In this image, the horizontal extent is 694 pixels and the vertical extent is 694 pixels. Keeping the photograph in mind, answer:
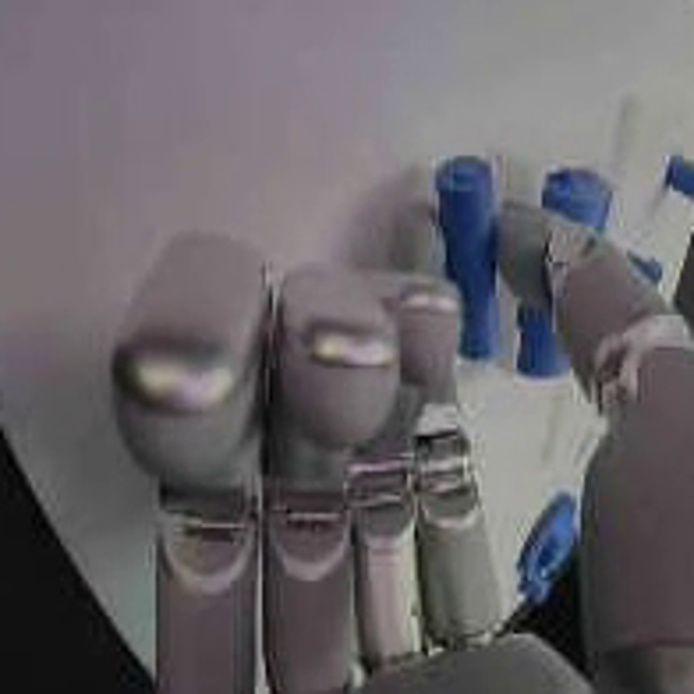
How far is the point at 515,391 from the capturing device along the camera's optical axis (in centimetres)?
20.8

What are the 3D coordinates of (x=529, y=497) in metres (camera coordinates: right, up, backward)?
(0.110, -0.075, -0.274)

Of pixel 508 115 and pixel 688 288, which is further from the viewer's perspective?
pixel 688 288

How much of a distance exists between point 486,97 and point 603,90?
0.212 feet

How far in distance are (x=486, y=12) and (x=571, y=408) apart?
0.198 m

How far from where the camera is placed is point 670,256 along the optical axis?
27.1 cm

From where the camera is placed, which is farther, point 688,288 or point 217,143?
point 688,288

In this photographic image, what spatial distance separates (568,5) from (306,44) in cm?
9.1

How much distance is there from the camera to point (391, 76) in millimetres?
114

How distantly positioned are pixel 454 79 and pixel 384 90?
0.075 ft

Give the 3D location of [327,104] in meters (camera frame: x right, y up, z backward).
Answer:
(-0.006, 0.045, -0.109)

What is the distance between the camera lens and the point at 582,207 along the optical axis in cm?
13.2

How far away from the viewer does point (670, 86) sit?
18.2 cm

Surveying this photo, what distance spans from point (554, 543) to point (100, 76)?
32.5 centimetres

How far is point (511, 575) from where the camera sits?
0.315m

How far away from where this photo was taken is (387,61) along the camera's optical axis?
0.112 m

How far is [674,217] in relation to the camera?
0.244 m

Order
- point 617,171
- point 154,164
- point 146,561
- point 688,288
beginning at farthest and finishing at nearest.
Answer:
point 688,288
point 617,171
point 146,561
point 154,164

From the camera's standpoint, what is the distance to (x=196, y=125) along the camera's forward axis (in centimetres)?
9.7

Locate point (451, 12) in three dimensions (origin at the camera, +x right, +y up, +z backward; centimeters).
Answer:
(2.3, 7.1, -11.3)

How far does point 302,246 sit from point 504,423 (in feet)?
0.443

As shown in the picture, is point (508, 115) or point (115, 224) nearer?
point (115, 224)

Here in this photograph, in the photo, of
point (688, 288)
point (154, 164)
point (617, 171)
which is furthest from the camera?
point (688, 288)
